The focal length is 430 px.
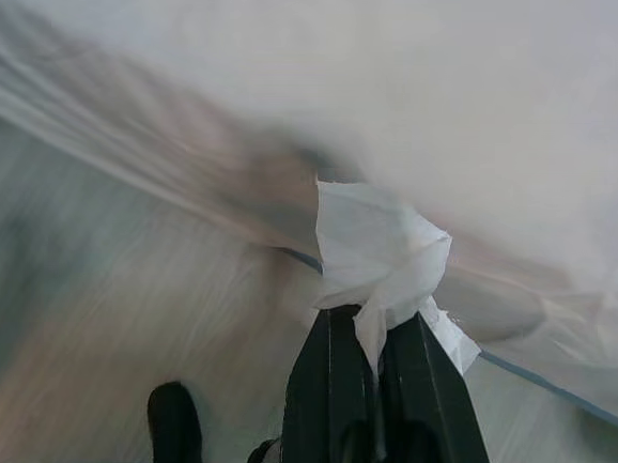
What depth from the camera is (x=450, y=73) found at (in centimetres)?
20.8

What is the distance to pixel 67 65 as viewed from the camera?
234 millimetres

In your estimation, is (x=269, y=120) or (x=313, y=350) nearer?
(x=313, y=350)

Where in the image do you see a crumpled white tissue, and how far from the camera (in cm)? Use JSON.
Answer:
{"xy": [380, 259], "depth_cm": 8.6}

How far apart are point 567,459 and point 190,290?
61.0 centimetres

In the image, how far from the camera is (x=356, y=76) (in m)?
0.209

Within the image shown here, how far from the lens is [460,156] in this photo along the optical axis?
0.660 feet

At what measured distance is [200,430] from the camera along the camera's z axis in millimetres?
648

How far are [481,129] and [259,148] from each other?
109mm

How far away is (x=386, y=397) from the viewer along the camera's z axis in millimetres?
72

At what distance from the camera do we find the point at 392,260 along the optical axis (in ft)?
0.278

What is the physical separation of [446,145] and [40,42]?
219mm

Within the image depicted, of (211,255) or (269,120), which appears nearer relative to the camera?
(269,120)

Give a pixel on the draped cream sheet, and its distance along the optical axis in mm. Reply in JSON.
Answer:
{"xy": [425, 108], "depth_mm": 205}

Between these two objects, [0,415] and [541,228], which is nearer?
[541,228]

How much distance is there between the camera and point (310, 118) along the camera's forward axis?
207 millimetres

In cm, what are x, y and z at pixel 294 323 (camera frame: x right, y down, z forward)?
(-2.1, 14.1, 65.8)

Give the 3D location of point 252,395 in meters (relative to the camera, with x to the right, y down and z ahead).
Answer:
(-0.084, 0.247, 0.648)

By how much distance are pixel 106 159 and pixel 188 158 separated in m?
0.123
